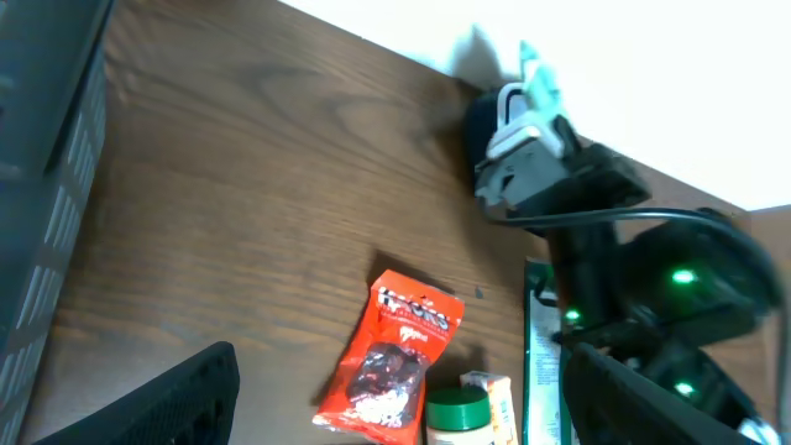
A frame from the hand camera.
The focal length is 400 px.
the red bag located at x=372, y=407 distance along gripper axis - 18.6 cm
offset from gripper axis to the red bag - left: 2.4 cm, down: 24.4 cm
